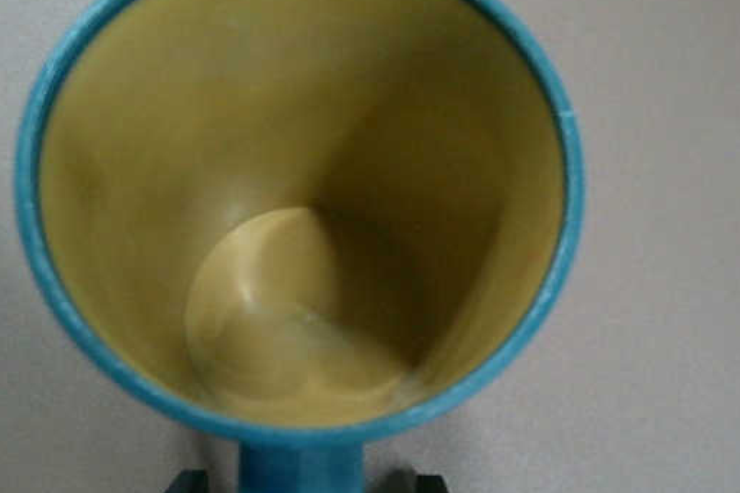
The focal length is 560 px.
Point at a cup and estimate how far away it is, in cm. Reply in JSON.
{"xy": [299, 171], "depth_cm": 15.2}
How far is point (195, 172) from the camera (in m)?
0.13
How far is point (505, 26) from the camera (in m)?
0.09
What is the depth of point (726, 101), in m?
0.21
